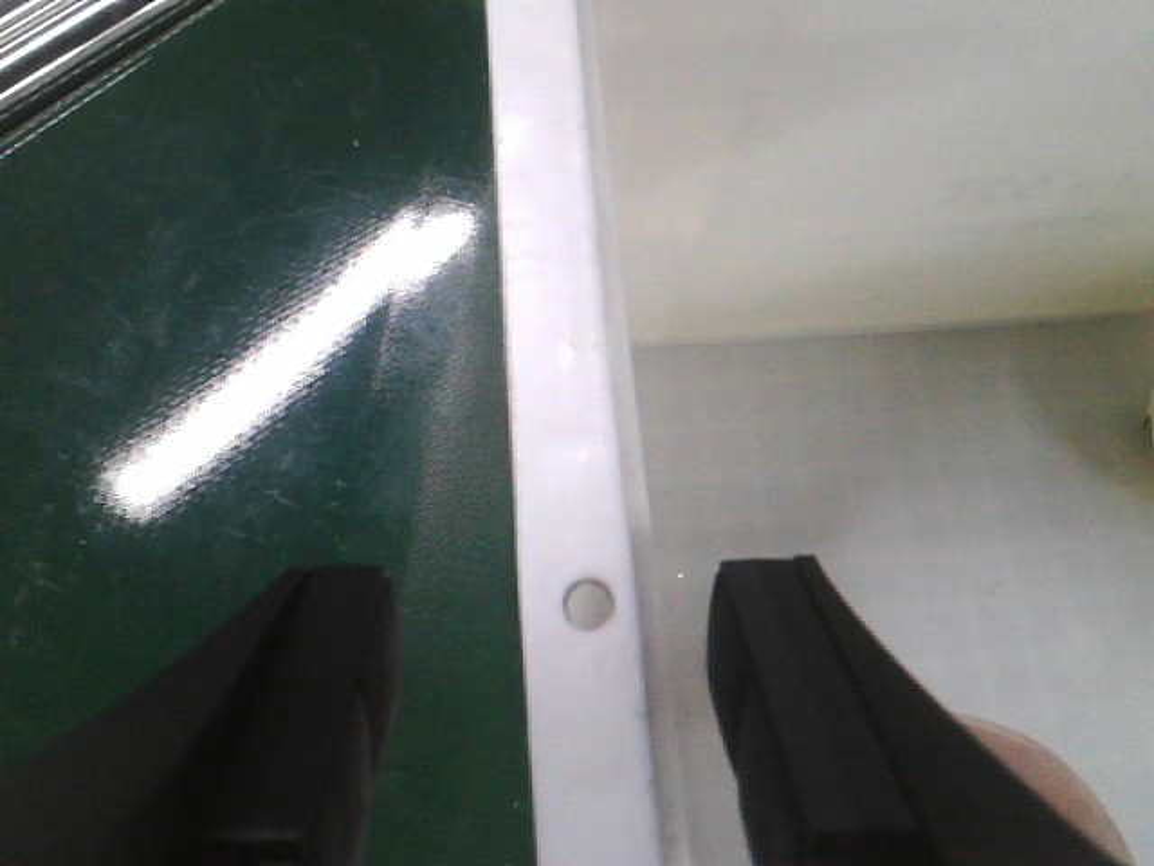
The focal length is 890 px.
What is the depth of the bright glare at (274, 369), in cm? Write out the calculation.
Actual size ≈ 18.4 cm
Edge pixels: (114, 506), (463, 209)
Size in the image = √((463 − 114)² + (506 − 209)²) = 458 px
Depth = focal length × actual size / size in the image = 890 × 18.4 / 458 = 35.8 cm
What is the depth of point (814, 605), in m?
0.099
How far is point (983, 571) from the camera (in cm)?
32.8
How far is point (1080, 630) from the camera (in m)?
0.321
